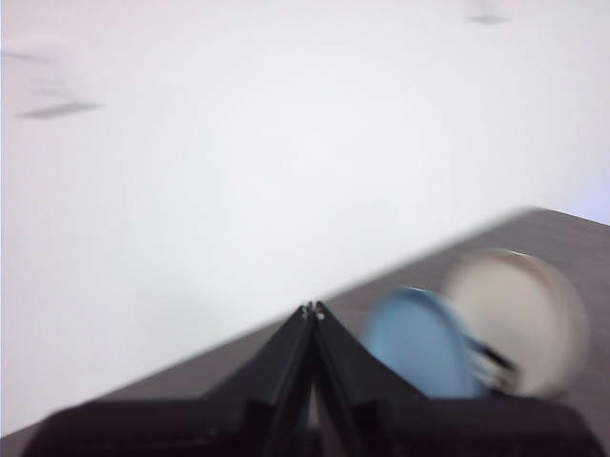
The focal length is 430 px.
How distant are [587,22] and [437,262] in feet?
2.29

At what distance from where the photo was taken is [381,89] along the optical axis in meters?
0.86

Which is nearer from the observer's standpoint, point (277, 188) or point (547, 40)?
point (277, 188)

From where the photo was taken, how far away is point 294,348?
0.10 m

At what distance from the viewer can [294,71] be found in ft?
2.54

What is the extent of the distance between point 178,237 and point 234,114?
0.23m

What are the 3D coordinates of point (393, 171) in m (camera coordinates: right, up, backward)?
(0.172, 0.122, -0.919)

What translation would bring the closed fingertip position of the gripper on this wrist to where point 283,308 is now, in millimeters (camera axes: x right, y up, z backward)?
(-59, -139, -760)

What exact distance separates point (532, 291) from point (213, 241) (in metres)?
0.52

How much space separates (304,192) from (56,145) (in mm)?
417

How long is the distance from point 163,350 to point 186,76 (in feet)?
1.59

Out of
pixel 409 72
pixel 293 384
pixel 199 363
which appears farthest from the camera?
pixel 409 72

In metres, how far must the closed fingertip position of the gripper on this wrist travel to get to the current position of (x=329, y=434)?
0.04

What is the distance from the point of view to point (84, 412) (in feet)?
0.18

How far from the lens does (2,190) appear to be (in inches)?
24.58

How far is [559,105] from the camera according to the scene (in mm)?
1070

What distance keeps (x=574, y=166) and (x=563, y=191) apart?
72 millimetres

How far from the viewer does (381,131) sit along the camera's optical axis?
2.892ft

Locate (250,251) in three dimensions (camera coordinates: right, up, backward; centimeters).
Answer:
(-11.8, -4.4, -82.4)

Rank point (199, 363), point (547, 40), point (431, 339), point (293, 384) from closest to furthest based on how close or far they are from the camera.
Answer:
point (293, 384), point (431, 339), point (199, 363), point (547, 40)

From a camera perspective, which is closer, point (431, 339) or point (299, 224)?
point (431, 339)

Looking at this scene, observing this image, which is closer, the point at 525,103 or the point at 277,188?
the point at 277,188

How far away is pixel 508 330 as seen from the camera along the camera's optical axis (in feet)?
2.07

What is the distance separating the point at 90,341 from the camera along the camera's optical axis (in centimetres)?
73.4

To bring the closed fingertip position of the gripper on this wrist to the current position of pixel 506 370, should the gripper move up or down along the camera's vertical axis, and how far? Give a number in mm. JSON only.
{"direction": "down", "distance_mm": 163}

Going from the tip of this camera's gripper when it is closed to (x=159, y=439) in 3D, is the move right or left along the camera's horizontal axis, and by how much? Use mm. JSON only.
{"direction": "left", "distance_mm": 18}

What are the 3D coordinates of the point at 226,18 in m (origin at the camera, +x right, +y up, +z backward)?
(-0.138, 0.340, -0.702)
